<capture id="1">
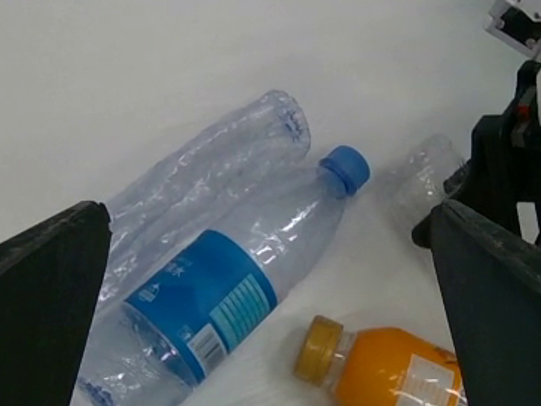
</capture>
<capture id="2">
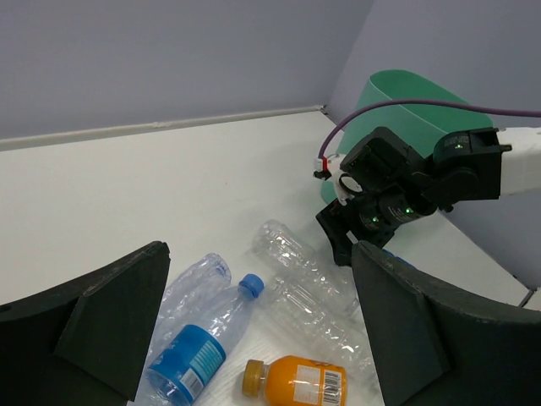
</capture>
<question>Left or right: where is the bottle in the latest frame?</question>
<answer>Left.</answer>
